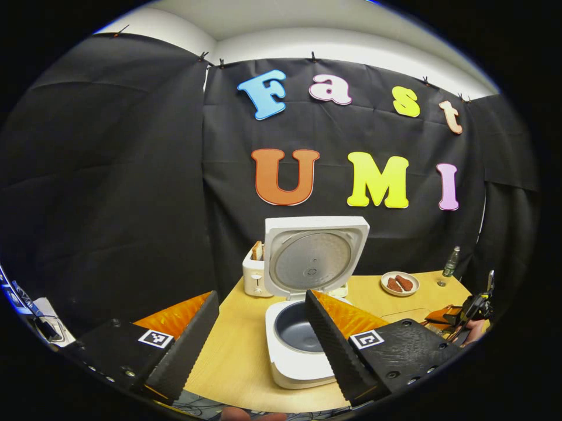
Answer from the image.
I wonder if point (167, 156) is further away from the camera than the rice cooker at pixel (299, 351). True or false?
Answer: True
Camera distance of point (349, 320)? Round it. Answer in a sentence.
Answer: The estimated depth of point (349, 320) from the camera is 4 inches.
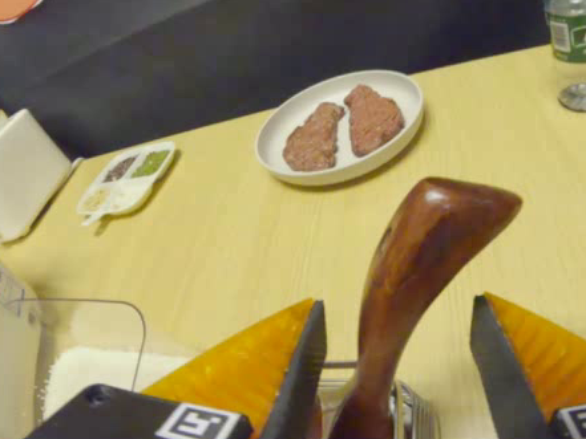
I wonder if the small divided dish at pixel (128, 179) is further away from the camera than the wooden spoon at pixel (407, 303). True or false?
Answer: True
Camera distance of the white plate at pixel (339, 126)? Round it. Answer in a sentence.
Answer: The estimated depth of the white plate at pixel (339, 126) from the camera is 20 inches.
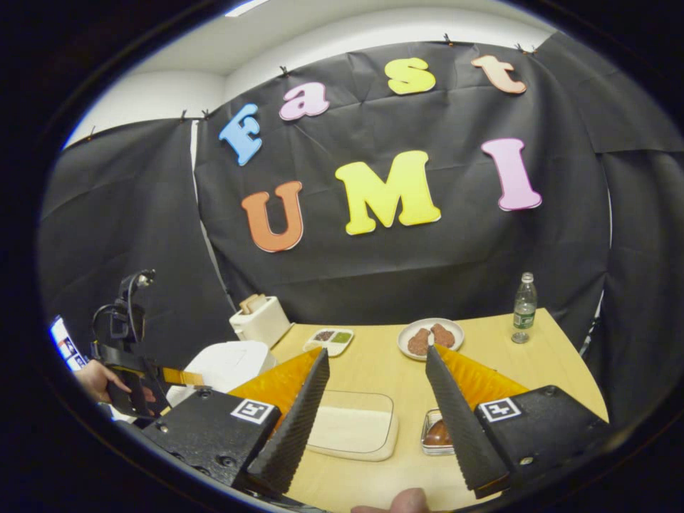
I wonder if point (410, 232) is further away from the camera than the rice box at pixel (352, 427). True or false?
Answer: True
Camera distance of point (259, 137)? Round it. Answer in a sentence.
Answer: The estimated depth of point (259, 137) from the camera is 36 inches.
